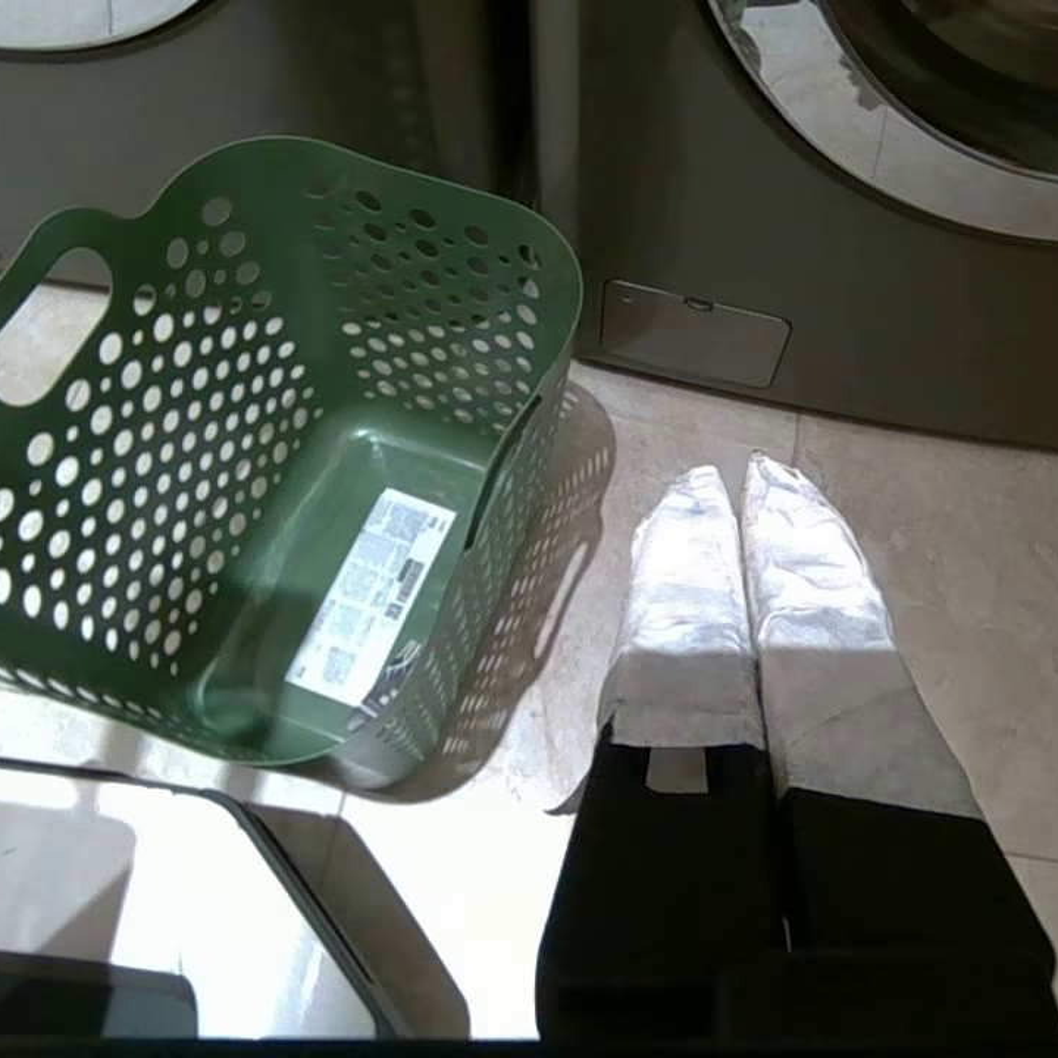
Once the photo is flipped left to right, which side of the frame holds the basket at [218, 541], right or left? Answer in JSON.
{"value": "right"}
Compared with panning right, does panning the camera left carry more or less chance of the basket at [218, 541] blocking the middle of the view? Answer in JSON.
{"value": "more"}
